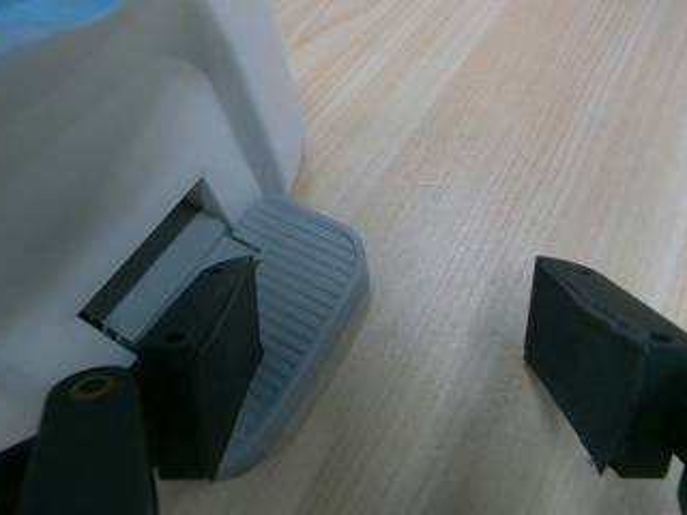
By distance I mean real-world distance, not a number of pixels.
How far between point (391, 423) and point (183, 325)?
0.06 meters

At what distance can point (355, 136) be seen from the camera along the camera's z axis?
0.523ft

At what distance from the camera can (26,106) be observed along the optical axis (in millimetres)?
68

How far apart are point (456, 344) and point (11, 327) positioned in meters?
0.09

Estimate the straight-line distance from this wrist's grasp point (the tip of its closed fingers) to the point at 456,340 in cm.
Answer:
2.0

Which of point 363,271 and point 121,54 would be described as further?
point 363,271

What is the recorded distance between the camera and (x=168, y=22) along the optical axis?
0.273ft

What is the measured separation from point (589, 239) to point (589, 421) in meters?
0.06

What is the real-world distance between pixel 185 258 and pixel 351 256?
39 mm

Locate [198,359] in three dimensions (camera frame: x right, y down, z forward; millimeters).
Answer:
(-20, 14, 67)

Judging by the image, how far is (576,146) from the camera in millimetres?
141

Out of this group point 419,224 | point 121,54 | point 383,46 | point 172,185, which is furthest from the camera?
point 383,46

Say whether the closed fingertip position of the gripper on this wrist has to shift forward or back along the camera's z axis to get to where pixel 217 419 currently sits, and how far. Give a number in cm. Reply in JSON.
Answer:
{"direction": "back", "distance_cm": 4.0}

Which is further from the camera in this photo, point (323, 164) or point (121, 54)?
point (323, 164)

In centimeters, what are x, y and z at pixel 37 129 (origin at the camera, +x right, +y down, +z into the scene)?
(-4.6, -1.9, 7.2)

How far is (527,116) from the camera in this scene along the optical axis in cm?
15.1

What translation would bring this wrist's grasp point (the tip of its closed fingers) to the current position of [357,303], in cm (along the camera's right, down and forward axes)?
(-1.0, 0.5, 1.0)

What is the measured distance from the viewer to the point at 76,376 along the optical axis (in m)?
0.07

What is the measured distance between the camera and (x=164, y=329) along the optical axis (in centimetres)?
7.1

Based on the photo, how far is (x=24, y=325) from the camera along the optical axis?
0.09m

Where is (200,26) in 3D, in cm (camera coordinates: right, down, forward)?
(-2.7, -4.4, 8.9)

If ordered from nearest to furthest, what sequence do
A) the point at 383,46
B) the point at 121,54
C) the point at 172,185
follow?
the point at 121,54 → the point at 172,185 → the point at 383,46

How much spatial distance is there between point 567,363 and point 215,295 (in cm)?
6.3

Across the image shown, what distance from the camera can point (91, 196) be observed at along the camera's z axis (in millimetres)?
87

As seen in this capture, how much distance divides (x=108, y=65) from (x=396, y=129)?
9.9 centimetres

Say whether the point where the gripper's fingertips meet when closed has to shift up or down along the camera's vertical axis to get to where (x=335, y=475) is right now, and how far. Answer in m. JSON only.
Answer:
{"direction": "down", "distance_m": 0.041}

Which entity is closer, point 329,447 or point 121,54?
point 121,54
